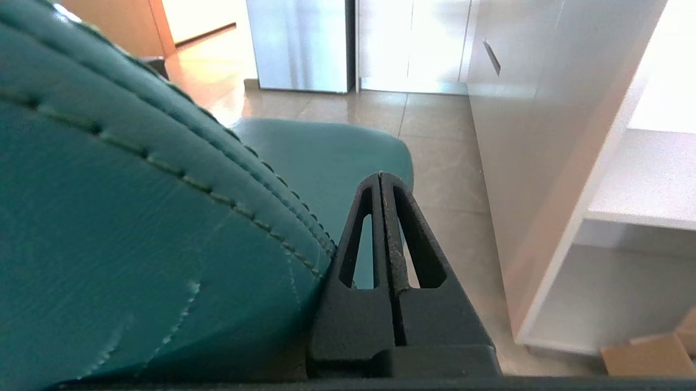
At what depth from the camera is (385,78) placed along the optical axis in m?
2.306

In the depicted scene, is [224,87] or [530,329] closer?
[530,329]

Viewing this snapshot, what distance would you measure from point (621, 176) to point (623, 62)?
0.238 m

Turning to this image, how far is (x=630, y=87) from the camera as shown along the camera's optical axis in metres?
0.459

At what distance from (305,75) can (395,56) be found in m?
0.605

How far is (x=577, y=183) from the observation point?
59.0 cm

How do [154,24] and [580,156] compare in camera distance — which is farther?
[154,24]

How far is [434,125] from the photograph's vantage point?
1914mm

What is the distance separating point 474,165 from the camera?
5.218 ft

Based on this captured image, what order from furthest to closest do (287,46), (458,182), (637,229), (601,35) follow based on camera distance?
1. (287,46)
2. (458,182)
3. (637,229)
4. (601,35)

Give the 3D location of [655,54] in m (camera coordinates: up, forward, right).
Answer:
(0.175, 0.423, 0.373)

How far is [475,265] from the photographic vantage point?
3.559 ft

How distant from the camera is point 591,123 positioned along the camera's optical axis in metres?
0.565

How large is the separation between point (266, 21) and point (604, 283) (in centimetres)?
218.7

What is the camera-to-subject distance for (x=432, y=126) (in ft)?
6.213

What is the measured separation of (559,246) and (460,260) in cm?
48.6

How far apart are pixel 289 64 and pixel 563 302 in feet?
6.852

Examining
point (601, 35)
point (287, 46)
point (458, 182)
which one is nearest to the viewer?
point (601, 35)

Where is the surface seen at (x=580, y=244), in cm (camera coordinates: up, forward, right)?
(-13.1, 95.2, 63.0)

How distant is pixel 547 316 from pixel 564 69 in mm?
546

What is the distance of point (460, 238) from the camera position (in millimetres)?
1189

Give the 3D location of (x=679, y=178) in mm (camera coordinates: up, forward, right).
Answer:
(32, 624, 593)

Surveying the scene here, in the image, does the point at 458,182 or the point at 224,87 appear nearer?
the point at 458,182
